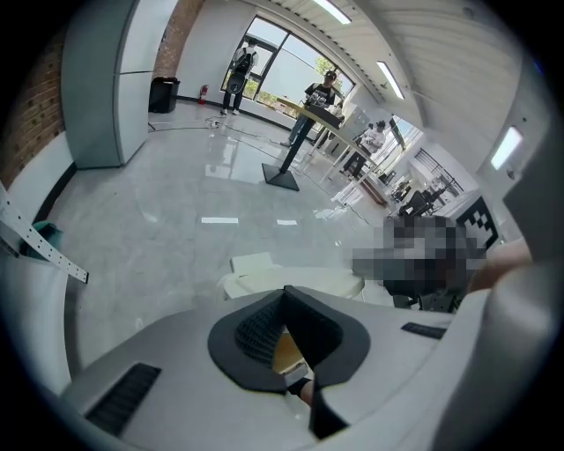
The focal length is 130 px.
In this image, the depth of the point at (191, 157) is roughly 994 millimetres.
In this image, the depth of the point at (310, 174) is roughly 1922 millimetres.
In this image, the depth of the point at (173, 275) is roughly 490 millimetres.
